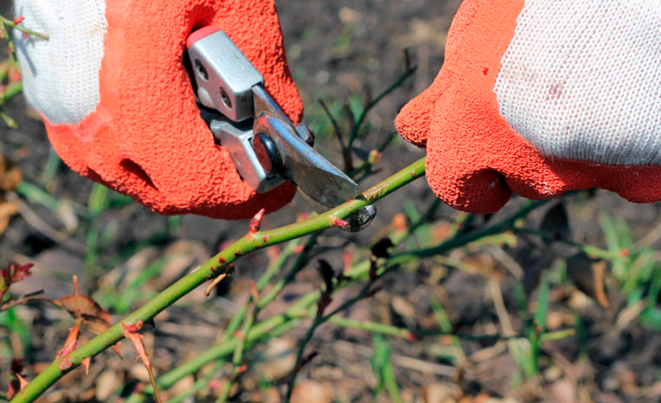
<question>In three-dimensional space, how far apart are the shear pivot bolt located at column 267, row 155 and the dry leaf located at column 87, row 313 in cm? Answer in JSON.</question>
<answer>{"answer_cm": 9.2}</answer>
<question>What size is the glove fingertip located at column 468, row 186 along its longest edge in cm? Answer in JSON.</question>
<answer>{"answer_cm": 2.9}</answer>
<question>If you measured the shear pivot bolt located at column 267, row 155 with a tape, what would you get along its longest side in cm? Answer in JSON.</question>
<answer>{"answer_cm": 1.6}</answer>
